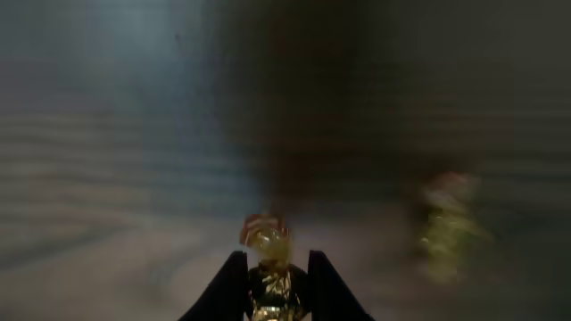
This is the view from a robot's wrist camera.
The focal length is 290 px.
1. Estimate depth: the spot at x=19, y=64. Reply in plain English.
From where the picture was taken, the spot at x=19, y=64 is about 3.8 inches away.
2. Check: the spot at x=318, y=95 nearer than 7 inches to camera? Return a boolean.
true
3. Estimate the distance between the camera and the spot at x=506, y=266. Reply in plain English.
Judging by eye, the spot at x=506, y=266 is 5.6 inches from the camera.
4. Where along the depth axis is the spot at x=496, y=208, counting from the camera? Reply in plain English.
Judging by eye, the spot at x=496, y=208 is 5.0 inches from the camera.
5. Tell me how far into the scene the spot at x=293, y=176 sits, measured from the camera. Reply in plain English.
The distance between the camera and the spot at x=293, y=176 comes out to 4.7 inches.
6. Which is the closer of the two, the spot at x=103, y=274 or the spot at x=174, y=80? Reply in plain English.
Between the spot at x=103, y=274 and the spot at x=174, y=80, the one closer to the camera is the spot at x=174, y=80.
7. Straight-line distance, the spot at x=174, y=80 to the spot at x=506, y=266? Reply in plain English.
In the real scene, the spot at x=174, y=80 and the spot at x=506, y=266 are separated by 6.8 inches, point to point.
